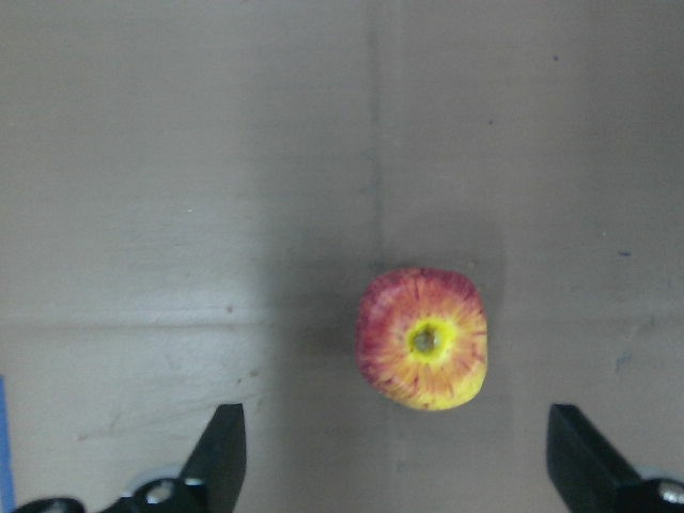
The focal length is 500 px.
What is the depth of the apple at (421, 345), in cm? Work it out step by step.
Physical size ≈ 6.3 cm
Endpoints: (421, 268), (421, 408)
Size in the image = 408 - 268 = 140 px
Depth = focal length * physical size / size in the image = 500 * 6.3 / 140 = 22.5 cm
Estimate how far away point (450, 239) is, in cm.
27.6
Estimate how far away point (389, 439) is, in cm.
28.4
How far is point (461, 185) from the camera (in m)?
0.27
